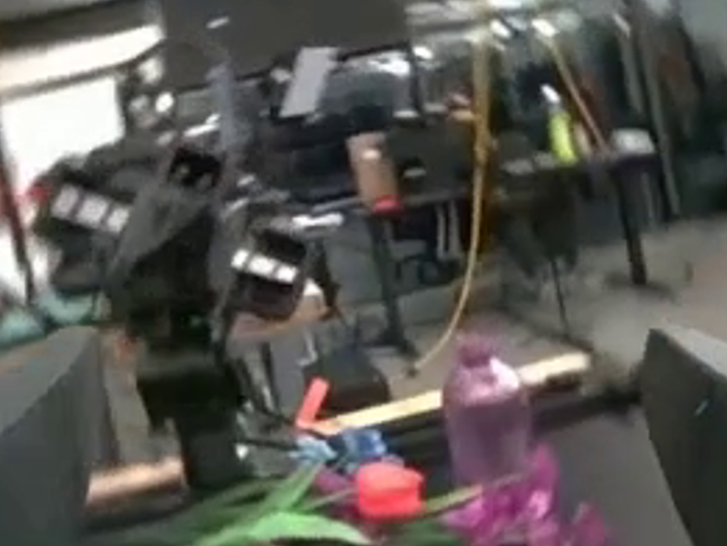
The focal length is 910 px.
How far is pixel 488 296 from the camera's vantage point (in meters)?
4.863

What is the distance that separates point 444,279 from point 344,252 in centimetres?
54.9

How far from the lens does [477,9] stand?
4.933 meters

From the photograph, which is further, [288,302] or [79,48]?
[79,48]

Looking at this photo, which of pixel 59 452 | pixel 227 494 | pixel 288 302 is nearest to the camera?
pixel 59 452

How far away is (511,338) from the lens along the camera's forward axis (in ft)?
14.029

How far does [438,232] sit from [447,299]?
36.5cm

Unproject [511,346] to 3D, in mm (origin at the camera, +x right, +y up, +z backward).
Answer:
(656, -325, -4160)

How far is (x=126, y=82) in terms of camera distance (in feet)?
15.918

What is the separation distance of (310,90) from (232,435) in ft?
13.570

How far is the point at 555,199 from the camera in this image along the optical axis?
4.786 m

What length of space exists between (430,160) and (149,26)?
1.758 m

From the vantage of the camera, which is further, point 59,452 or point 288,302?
point 288,302

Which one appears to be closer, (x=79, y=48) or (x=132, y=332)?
(x=132, y=332)

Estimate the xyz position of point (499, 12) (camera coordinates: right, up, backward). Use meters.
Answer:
(0.740, 1.427, -4.939)

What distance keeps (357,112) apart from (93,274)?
4.270 meters

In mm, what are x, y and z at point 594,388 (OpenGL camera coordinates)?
(211, -105, -857)

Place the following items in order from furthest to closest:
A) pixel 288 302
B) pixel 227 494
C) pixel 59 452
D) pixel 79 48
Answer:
pixel 79 48 > pixel 227 494 > pixel 288 302 > pixel 59 452

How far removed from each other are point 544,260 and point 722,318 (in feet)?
3.347

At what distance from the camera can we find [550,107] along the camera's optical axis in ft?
16.328

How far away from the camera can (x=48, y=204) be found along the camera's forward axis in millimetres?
585

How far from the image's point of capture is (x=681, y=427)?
10.1 cm

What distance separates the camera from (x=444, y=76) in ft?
16.255
